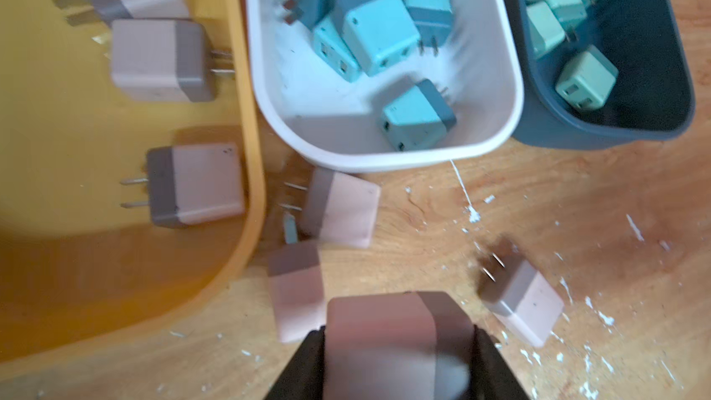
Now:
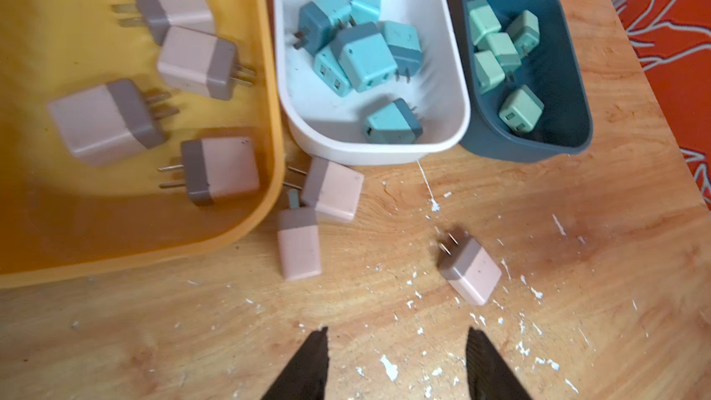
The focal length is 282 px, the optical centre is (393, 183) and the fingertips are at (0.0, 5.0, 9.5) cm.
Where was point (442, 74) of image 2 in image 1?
[481, 41]
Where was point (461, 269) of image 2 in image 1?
[511, 303]
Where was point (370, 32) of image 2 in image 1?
out of view
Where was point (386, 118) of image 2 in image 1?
[407, 109]
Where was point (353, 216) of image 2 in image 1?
[369, 240]
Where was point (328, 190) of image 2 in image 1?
[334, 212]
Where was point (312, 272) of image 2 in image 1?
[313, 327]
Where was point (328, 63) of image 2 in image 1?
[330, 40]
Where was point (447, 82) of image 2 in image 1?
[489, 53]
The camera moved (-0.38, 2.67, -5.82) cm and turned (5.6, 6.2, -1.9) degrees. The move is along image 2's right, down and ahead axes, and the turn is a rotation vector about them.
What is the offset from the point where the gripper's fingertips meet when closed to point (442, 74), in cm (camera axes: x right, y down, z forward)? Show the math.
Same point in image 1: (481, 41)
Lens distortion: small
Corrected for the turn = (481, 41) rotated by (-5.6, -6.2, 1.9) degrees = (449, 80)
Disparity in x = 449 - 442 = 7 px, too small to triangulate
Depth ~ 28.3 cm
Right of the camera ~ 4.9 cm
Down from the camera ~ -10.3 cm
Offset = (right, down, depth) - fingertips = (4.9, -10.3, 28.3) - (0.0, 5.0, 9.5) = (4.9, -15.3, 18.8) cm
If I closed now, would that point be between the fingertips? no
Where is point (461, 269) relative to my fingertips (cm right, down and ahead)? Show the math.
Same point in image 1: (511, 303)
Lens distortion: small
Corrected for the turn = (511, 303) rotated by (-5.6, -6.2, 1.9) degrees = (477, 335)
Disparity in y = 335 - 269 = 66 px
Pixels from centre = 335 - 183 = 152 px
Depth = (focal length * move down - pixels from centre * move ahead) / disparity = (282 * 2.67 - 152 * (-5.82)) / 66 = (752.94 - (-884.64)) / 66 = 1637.58 / 66 = 24.8 cm
Right of the camera ~ 6.0 cm
Down from the camera ~ 7.1 cm
Offset = (right, down, depth) - fingertips = (6.0, 7.1, 24.8) - (0.0, 5.0, 9.5) = (6.0, 2.1, 15.3) cm
If I closed now, would that point be between the fingertips? no
